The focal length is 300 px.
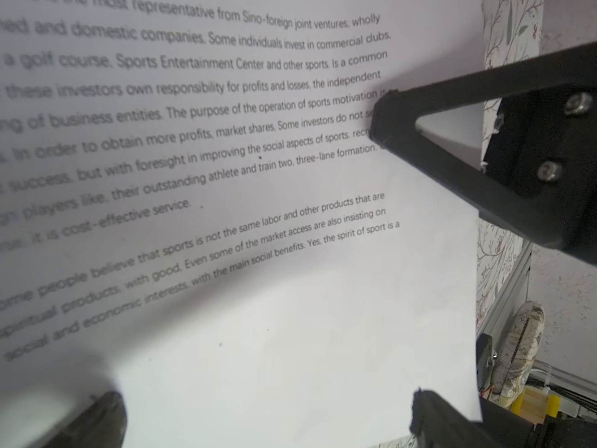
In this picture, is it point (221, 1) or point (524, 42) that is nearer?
point (221, 1)

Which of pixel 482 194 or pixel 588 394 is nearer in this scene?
pixel 482 194

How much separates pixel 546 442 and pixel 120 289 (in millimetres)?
390

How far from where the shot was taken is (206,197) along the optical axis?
102 mm

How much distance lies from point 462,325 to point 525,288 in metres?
0.476

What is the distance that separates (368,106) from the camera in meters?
0.140

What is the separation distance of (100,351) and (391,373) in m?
0.162

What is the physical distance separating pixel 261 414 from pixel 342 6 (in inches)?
6.51

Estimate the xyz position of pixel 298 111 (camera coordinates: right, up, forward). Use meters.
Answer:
(-0.001, 0.041, 0.120)

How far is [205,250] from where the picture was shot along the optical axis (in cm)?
10.5

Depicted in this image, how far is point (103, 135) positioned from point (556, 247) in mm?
157

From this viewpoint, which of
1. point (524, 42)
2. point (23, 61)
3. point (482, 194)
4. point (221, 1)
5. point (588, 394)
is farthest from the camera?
point (588, 394)

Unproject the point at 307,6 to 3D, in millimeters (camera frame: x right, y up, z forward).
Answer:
(3, 75, 114)

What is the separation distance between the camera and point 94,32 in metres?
0.074

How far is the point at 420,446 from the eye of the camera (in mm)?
95

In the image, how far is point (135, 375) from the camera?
0.095m

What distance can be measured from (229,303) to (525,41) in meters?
0.396

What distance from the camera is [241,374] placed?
0.405ft

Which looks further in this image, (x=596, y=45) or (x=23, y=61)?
(x=596, y=45)

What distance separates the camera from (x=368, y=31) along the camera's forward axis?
0.134 metres

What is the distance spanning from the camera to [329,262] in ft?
0.462

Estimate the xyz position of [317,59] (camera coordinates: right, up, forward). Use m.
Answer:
(0.006, 0.060, 0.121)

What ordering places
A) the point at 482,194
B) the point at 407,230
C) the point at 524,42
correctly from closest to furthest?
the point at 482,194 → the point at 407,230 → the point at 524,42
